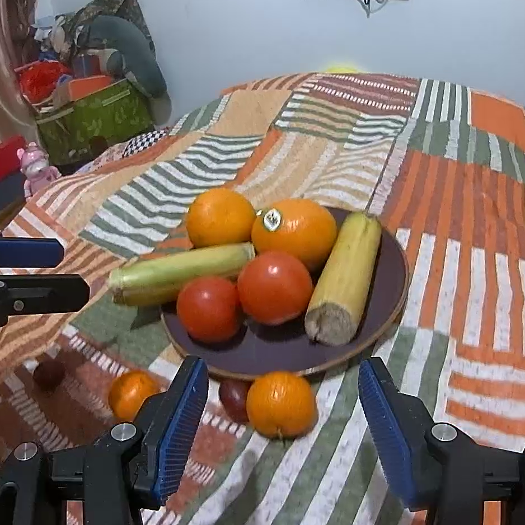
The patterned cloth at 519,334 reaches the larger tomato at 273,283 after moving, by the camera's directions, 17.8 centimeters left, 3.7 centimeters up and 1.0 centimeters forward.
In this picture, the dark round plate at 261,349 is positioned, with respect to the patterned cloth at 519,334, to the left.
